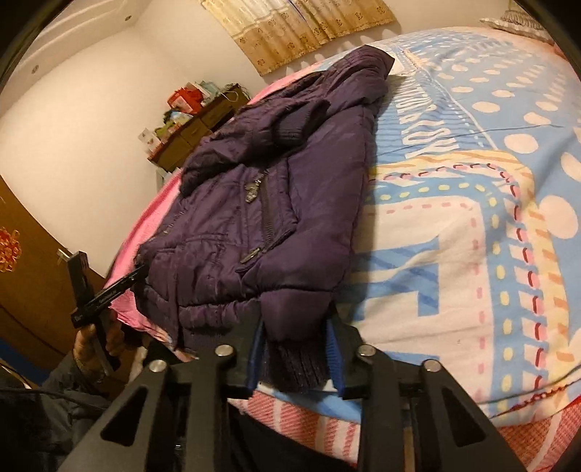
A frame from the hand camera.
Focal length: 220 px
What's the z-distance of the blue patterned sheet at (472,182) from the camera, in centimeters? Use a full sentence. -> The camera sees the blue patterned sheet at (472,182) at a depth of 9.0 cm.
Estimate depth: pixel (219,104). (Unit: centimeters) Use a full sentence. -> The camera is separated from pixel (219,104) by 162.4 cm.
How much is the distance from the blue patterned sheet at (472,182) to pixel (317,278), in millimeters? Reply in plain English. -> Straight-line distance, the blue patterned sheet at (472,182) to pixel (317,278): 100 mm.
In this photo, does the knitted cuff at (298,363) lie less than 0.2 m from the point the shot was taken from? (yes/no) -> yes
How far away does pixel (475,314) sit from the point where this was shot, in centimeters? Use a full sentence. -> Along the camera's viewing axis, pixel (475,314) is 6.7 cm out.
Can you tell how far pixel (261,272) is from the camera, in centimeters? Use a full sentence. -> Pixel (261,272) appears at a camera distance of 11.2 cm.
